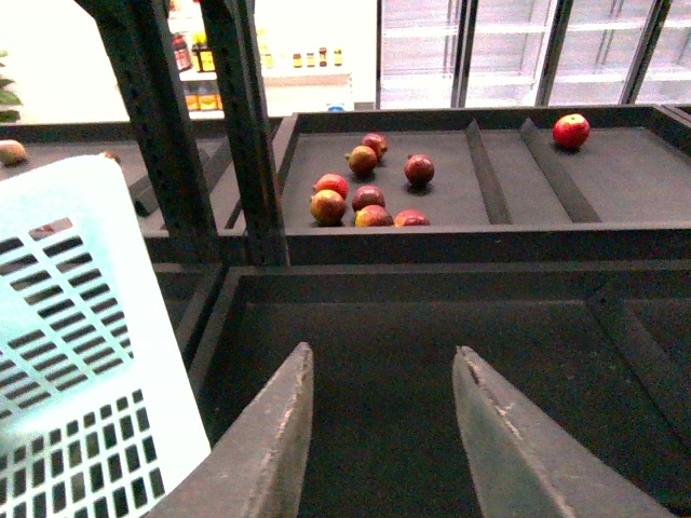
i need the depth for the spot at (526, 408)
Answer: approx. 0.075 m
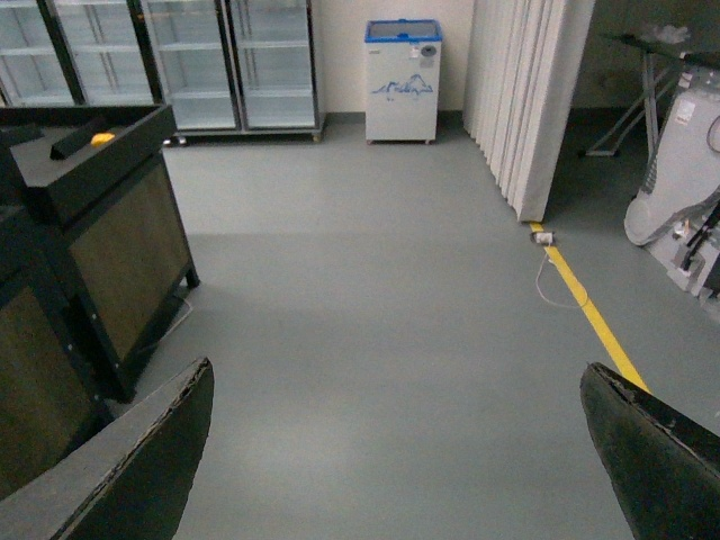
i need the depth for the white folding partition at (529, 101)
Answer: approx. 1.911 m
